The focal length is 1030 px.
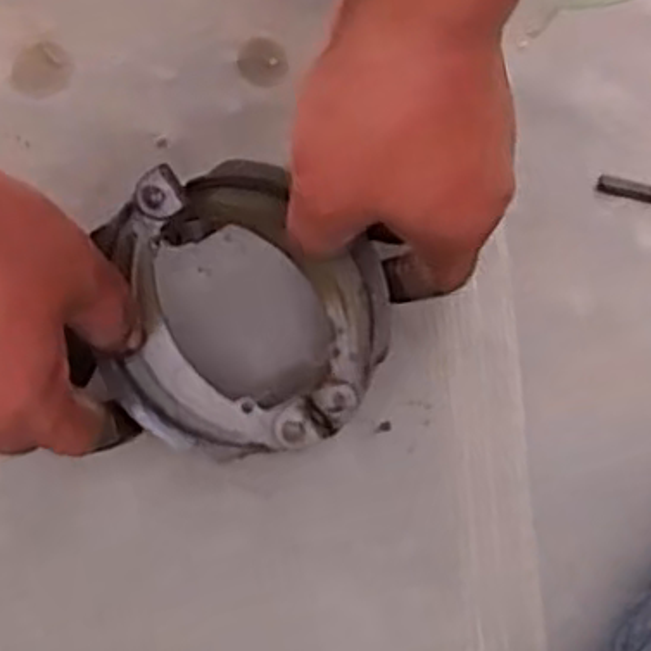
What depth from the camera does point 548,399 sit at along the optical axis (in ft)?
1.451

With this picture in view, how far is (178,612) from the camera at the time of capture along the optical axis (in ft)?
1.309

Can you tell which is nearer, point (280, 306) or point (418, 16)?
point (418, 16)

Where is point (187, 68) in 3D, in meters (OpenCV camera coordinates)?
(-0.068, -0.126, 0.497)

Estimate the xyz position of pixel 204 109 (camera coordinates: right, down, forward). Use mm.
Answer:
(-58, -103, 483)

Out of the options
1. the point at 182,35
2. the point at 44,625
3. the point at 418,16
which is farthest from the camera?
the point at 182,35

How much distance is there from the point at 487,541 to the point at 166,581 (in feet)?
0.422

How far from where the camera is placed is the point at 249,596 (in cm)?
40.6

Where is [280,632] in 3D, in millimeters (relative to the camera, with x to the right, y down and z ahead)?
(-18, 119, 403)

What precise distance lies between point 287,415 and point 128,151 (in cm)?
16.1

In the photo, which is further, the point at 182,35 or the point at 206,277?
the point at 182,35

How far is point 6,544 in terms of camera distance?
0.399 m

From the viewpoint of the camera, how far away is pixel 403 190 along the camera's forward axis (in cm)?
33.8

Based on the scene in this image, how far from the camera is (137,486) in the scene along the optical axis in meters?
0.409

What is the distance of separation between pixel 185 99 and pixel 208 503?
0.640 ft

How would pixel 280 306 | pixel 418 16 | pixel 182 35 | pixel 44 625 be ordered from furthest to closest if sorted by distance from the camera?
pixel 182 35 → pixel 280 306 → pixel 44 625 → pixel 418 16

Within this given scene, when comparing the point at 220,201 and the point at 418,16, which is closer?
the point at 418,16

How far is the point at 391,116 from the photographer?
326 millimetres

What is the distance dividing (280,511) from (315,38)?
239 mm

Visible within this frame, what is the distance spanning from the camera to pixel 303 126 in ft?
1.134

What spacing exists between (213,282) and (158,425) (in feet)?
0.296

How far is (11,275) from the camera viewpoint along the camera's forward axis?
0.303 metres

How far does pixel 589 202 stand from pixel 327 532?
0.193 metres
